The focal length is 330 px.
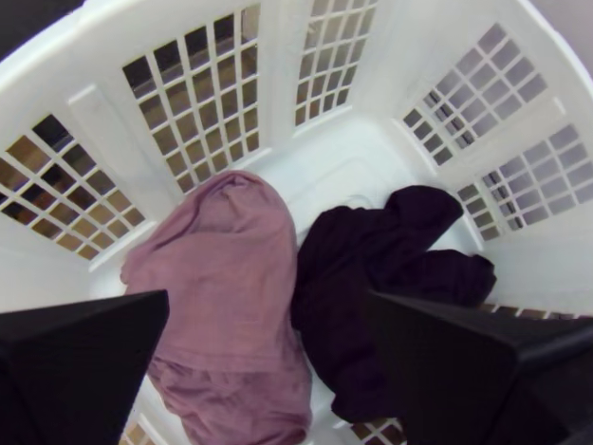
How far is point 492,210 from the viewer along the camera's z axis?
34.1 centimetres

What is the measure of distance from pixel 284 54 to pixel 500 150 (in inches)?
10.07

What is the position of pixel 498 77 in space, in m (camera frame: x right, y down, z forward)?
(0.212, -0.146, 0.266)

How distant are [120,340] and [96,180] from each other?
0.633 feet

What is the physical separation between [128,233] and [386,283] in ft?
0.87

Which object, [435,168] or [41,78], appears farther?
[435,168]

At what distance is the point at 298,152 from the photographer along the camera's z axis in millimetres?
380

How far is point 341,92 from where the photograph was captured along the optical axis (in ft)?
1.17

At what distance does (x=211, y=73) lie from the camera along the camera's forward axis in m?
0.22

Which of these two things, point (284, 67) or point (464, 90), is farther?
point (464, 90)

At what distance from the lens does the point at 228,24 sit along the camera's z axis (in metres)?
0.18

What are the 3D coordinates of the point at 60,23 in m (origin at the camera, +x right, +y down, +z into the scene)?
(-0.118, -0.103, 0.111)

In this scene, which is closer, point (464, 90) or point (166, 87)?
point (166, 87)

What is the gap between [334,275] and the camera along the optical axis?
0.980ft

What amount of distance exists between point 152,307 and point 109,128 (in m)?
0.15

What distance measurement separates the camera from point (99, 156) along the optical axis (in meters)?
0.20

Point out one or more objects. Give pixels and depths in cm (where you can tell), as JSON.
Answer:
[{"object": "pink garment", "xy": [223, 277]}, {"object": "dark garment", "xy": [338, 277], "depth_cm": 29.8}]

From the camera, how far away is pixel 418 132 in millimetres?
392
